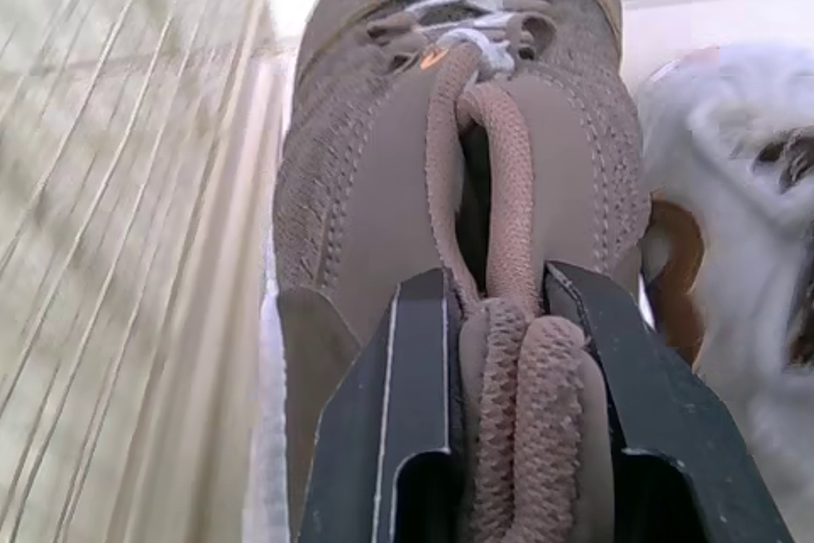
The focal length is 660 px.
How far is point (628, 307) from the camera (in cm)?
8.1
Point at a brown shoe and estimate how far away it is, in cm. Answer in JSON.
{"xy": [464, 137], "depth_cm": 10.8}
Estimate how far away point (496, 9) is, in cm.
14.8
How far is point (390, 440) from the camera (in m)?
0.061
